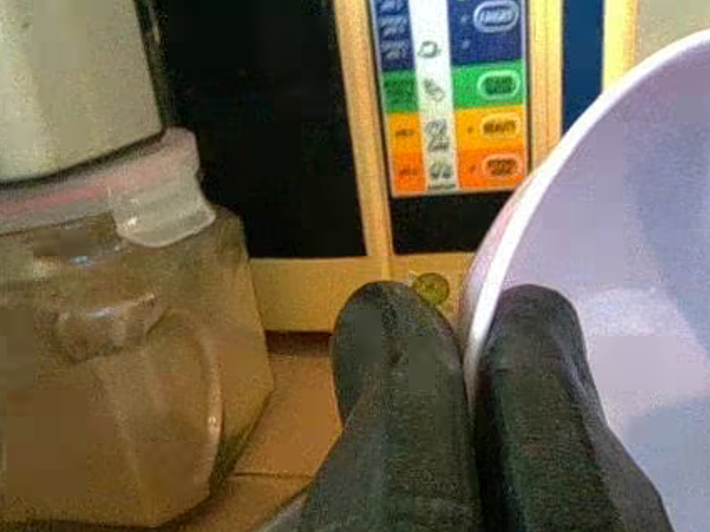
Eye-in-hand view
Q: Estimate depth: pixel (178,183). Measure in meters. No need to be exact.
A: approx. 0.25 m
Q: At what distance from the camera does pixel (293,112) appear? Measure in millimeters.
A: approx. 326 mm
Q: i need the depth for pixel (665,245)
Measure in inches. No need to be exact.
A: approx. 6 in
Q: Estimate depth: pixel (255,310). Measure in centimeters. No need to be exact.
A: approx. 31 cm
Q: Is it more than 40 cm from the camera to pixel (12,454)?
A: no
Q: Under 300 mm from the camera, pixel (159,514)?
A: yes
